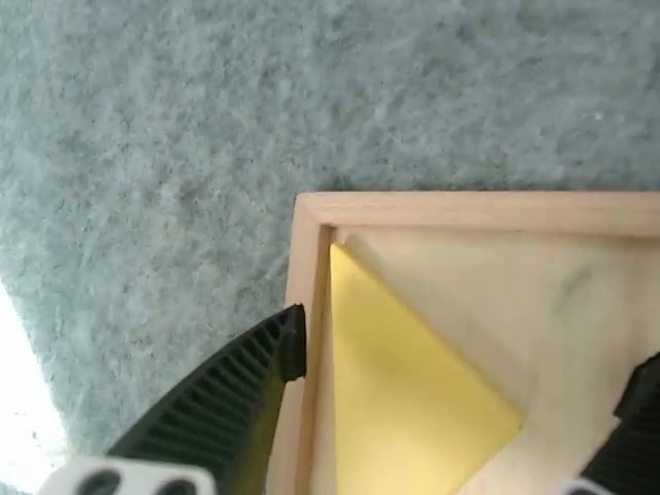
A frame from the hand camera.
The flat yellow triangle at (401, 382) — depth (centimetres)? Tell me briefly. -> Depth: 12.7 cm.
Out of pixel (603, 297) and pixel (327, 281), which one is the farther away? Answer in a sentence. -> Pixel (327, 281) is farther.
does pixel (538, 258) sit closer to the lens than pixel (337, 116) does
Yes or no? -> yes
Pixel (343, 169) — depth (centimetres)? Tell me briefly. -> About 14.2 cm.
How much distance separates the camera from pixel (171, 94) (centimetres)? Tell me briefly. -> 17.7 cm or so.
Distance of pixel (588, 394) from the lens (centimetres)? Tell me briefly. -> Close to 10.7 cm.
